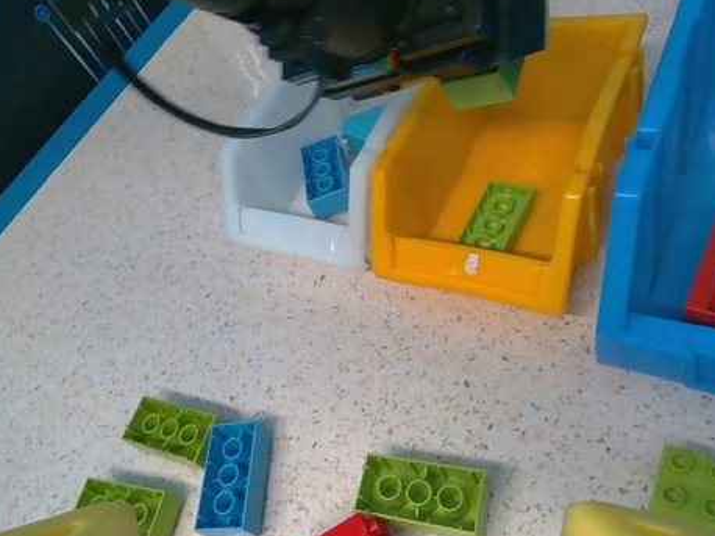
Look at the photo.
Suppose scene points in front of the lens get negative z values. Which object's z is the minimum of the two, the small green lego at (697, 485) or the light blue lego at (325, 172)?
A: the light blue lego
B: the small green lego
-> A
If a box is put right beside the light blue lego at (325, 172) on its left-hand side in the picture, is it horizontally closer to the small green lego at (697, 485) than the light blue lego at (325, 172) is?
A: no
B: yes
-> A
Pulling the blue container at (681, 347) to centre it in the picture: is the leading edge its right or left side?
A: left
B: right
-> A
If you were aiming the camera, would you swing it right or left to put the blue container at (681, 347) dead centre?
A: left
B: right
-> B
